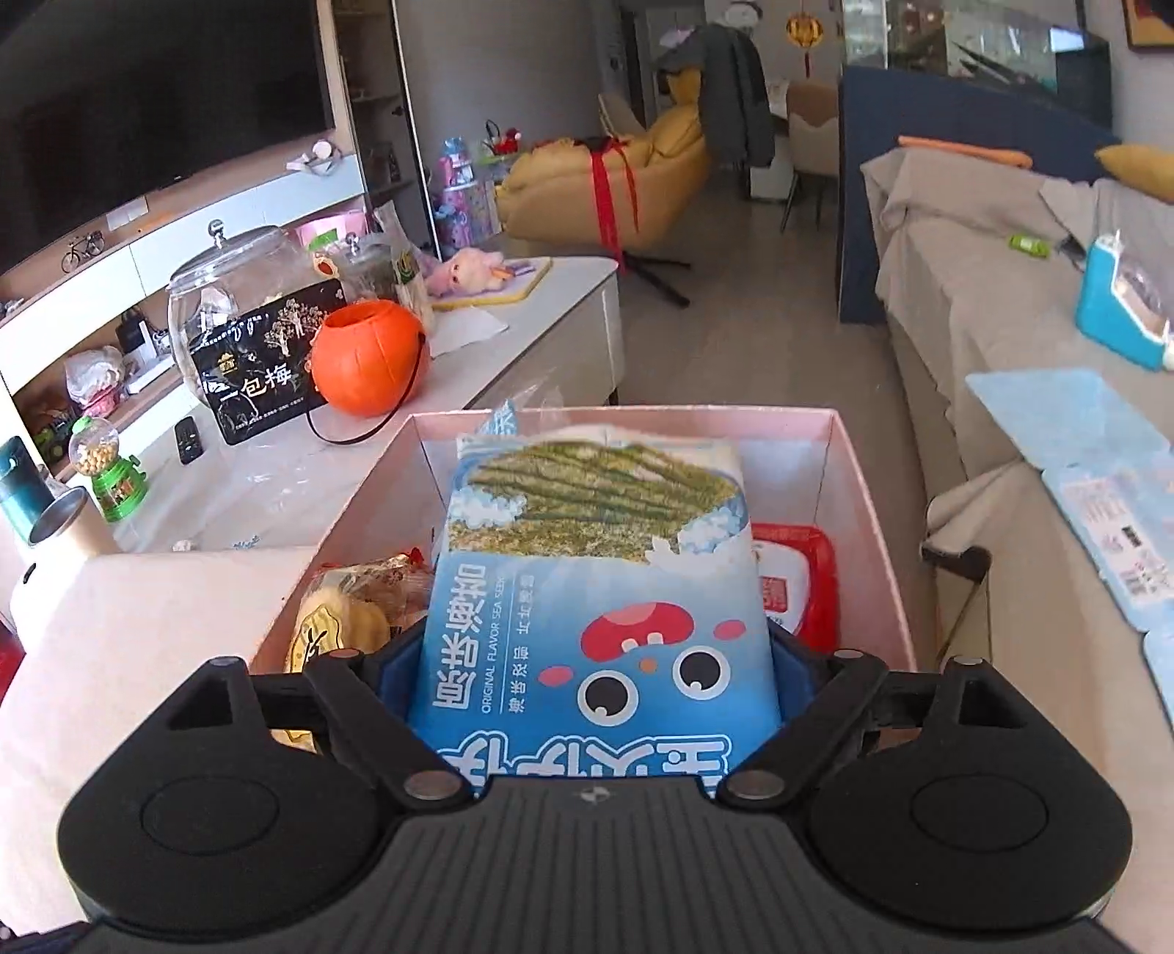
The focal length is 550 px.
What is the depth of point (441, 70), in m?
2.430
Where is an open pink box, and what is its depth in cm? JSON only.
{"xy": [866, 529], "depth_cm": 16.8}
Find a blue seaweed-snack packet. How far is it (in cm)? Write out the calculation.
Location: (599, 588)
Opposite edges: (430, 604), (762, 608)
Span in the image = sqrt((762 - 430)^2 + (608 - 604)^2) = 332 px
Physical span ≈ 7.9 cm
Distance from the camera = focal length * physical span / span in the image = 550 * 7.9 / 332 = 13.1 cm
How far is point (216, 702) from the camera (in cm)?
7.0
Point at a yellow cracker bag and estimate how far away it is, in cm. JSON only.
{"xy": [345, 624], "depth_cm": 14.5}
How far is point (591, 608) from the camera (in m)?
0.124
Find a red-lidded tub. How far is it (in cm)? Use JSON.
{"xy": [797, 580], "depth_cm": 20.2}
